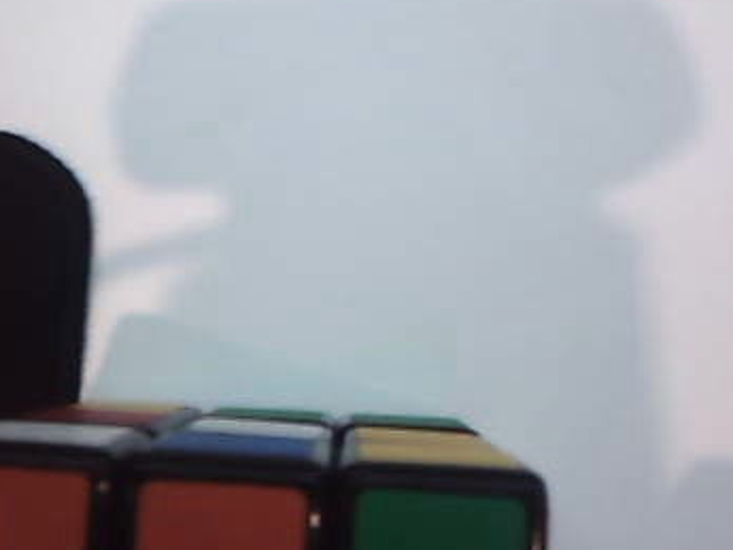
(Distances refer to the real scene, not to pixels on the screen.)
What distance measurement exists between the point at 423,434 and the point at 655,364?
4.1 cm

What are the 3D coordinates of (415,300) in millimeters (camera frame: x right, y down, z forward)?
(7, 4, 142)

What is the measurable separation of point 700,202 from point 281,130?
0.06 meters

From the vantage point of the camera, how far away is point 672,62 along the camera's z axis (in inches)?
5.71

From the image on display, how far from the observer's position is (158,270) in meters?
0.14

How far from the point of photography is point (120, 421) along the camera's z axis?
0.11 metres

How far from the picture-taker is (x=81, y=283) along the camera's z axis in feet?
0.45

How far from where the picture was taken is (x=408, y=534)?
0.08m

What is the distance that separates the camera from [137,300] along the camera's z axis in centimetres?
14.1

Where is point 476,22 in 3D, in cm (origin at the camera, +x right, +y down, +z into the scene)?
(1.6, -3.7, 14.5)

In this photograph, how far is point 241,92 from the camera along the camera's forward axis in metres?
0.14

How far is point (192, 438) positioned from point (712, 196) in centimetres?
8.7

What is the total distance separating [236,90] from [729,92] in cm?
7.1

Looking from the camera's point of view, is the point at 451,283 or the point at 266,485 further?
the point at 451,283

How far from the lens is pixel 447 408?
141 mm

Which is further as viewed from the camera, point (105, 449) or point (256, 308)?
point (256, 308)

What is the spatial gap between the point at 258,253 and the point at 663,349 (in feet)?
0.20

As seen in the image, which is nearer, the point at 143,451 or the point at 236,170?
the point at 143,451

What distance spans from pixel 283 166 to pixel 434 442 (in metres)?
0.05

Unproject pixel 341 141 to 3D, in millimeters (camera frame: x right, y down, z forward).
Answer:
(-4, -20, 143)

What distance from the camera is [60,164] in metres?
0.14
